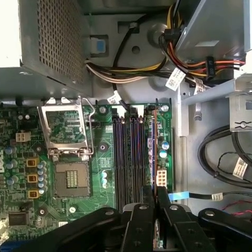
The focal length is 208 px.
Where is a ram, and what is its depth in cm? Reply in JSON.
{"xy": [152, 149], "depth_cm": 23.1}
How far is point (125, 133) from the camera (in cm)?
23.7
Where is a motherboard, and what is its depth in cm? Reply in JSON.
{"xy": [3, 173], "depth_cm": 24.3}
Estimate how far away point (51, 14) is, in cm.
13.3
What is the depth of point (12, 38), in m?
0.095
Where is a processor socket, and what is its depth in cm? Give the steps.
Position in the image: (69, 176)
Edge pixels: (55, 179), (89, 179)
Span in pixels = 89 - 55 = 34 px
Physical span ≈ 4.0 cm
Distance = focal length × physical span / span in pixels = 208 × 4.0 / 34 = 24.5 cm
